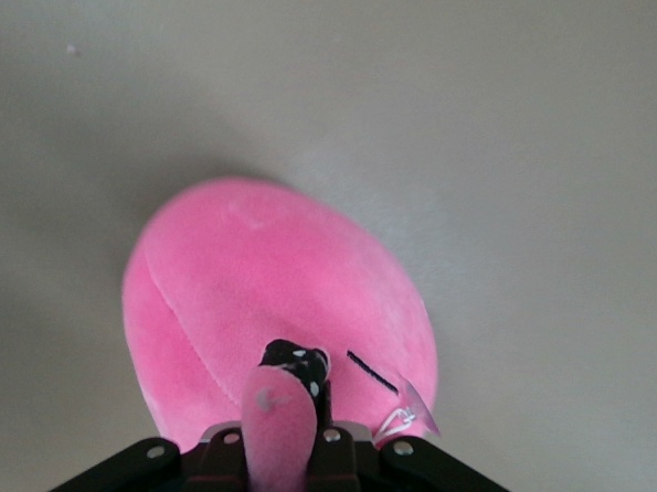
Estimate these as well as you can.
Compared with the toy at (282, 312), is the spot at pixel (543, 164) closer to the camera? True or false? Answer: False
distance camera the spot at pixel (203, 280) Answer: Roughly 25.9 centimeters
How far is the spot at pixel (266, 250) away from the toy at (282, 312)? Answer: Roughly 5.0 centimeters
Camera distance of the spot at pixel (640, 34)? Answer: Roughly 29.7 centimeters
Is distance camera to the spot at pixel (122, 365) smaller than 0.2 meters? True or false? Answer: False
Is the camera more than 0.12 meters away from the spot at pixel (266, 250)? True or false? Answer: True
